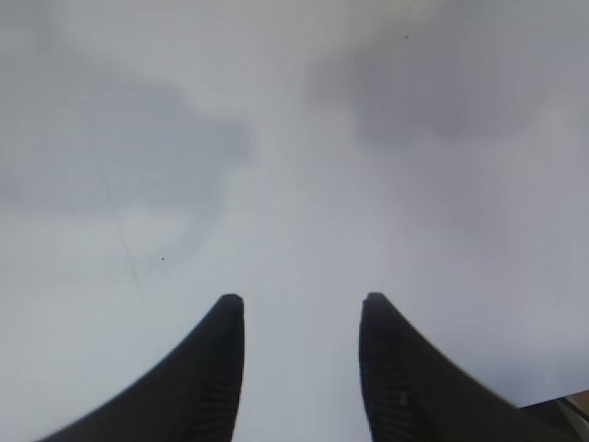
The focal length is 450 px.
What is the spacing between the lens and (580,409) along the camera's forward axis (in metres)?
0.466

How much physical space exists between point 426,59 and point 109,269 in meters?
0.202

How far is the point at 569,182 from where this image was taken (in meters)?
0.264

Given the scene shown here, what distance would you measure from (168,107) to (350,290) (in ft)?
0.457

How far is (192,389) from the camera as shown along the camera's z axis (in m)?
0.075

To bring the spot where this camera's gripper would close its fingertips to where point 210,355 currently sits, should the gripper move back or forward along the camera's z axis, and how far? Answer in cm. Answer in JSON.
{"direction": "back", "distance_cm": 3.4}

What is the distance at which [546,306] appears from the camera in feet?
0.895

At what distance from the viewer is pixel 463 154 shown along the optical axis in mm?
254

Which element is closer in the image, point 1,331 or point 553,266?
point 1,331

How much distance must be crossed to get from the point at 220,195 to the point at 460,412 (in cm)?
18.7

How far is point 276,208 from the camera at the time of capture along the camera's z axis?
9.65 inches

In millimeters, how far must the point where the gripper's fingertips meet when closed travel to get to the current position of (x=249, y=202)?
130

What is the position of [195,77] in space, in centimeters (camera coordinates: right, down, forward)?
(-5.0, -6.5, 23.2)

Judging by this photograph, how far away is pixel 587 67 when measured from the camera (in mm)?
256

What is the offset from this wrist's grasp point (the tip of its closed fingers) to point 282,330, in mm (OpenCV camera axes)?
(-9, 38, 134)

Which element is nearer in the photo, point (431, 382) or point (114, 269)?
point (431, 382)

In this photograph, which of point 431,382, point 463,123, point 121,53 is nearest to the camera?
point 431,382

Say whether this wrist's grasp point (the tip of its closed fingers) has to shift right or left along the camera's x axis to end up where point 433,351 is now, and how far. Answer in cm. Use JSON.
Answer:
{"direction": "right", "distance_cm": 2.5}

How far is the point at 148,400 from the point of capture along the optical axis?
0.236 ft

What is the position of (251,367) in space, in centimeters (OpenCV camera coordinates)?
(-2.4, 9.1, 25.5)

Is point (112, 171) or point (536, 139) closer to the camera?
point (112, 171)

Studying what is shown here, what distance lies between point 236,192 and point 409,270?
0.353 ft

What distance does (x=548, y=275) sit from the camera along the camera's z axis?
27.0 centimetres

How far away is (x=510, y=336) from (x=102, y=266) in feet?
0.775

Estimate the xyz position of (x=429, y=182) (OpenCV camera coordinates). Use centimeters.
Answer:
(7.5, -1.3, 25.4)

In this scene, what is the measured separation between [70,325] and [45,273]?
0.030 meters

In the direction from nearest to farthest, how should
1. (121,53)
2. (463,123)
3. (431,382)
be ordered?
(431,382) < (121,53) < (463,123)
